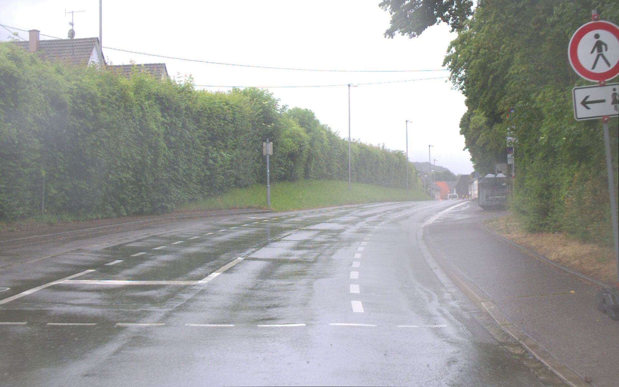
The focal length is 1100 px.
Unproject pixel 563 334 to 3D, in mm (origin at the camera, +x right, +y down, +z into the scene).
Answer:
(2471, 1387, 10648)

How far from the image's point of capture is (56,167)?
98.4 ft

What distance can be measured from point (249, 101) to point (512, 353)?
1599 inches

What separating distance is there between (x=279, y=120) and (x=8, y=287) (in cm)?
4128

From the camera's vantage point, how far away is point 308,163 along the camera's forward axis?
209ft

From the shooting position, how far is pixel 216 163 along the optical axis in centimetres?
4598

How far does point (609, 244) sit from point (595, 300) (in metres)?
4.60

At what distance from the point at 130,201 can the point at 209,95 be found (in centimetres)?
954

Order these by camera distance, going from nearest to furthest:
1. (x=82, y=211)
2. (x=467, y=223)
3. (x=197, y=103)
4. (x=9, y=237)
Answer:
(x=467, y=223), (x=9, y=237), (x=82, y=211), (x=197, y=103)

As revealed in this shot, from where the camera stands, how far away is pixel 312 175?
68.8 meters

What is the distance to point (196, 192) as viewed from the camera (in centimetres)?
4371

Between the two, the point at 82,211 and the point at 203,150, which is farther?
the point at 203,150

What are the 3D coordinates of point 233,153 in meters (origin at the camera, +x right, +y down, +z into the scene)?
(-3.06, -1.46, 45.52)

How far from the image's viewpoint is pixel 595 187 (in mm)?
19056

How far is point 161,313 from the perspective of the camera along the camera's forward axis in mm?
12242

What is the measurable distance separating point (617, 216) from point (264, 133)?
3871cm

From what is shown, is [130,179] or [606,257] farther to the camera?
[130,179]

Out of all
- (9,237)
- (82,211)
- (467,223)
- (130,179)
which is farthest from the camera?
(130,179)

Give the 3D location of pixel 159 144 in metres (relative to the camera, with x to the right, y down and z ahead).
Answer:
(-5.16, -1.57, 38.43)

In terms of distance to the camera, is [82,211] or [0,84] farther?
[82,211]

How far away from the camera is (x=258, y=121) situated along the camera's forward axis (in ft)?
172

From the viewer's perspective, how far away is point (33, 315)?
27.4 m

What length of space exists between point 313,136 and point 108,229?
32.7 metres
